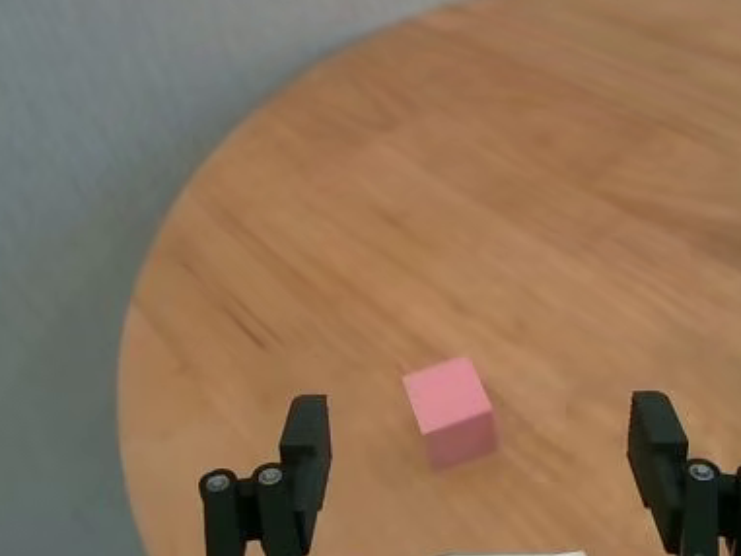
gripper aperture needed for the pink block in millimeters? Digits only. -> 28
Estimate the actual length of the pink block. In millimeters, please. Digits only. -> 40
